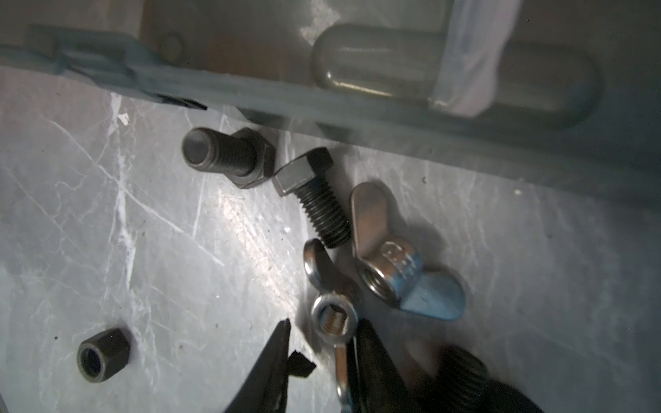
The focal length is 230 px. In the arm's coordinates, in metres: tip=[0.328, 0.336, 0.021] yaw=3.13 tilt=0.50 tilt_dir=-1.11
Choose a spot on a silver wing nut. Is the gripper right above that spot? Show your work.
Silver wing nut: at (334, 322)
Going straight down, the gripper lands at: (320, 332)
Error right in the picture ≈ 0.007 m
Error up in the picture ≈ 0.009 m
Picture right, in the arm's axes = (cos(yaw), sin(yaw)) = (cos(3.13), sin(3.13)) = (-1.000, 0.012)
Picture up, in the arm's axes = (-sin(yaw), cos(yaw)) = (-0.012, -1.000)
Move = error right × picture right + error up × picture up = 0.007 × (-1.000, 0.012) + 0.009 × (-0.012, -1.000) = (-0.007, -0.009) m
New position = tip + move = (0.328, 0.336) + (-0.007, -0.009) = (0.321, 0.327) m
Distance to move = √((-0.007)² + (-0.009)²) = 0.011 m
Lined up (within 0.02 m)? 0.011 < 0.02, so yes
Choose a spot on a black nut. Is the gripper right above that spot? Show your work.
Black nut: at (103, 353)
Going straight down, the gripper lands at: (320, 332)
Error right in the picture ≈ -0.115 m
Error up in the picture ≈ -0.024 m
Picture right, in the arm's axes = (cos(yaw), sin(yaw)) = (cos(3.13), sin(3.13)) = (-1.000, 0.012)
Picture up, in the arm's axes = (-sin(yaw), cos(yaw)) = (-0.012, -1.000)
Move = error right × picture right + error up × picture up = -0.115 × (-1.000, 0.012) + (-0.024) × (-0.012, -1.000) = (0.115, 0.023) m
New position = tip + move = (0.328, 0.336) + (0.115, 0.023) = (0.443, 0.359) m
Distance to move = √(0.115² + 0.023²) = 0.117 m
Lined up (within 0.02 m)? 0.117 ≥ 0.02, so no
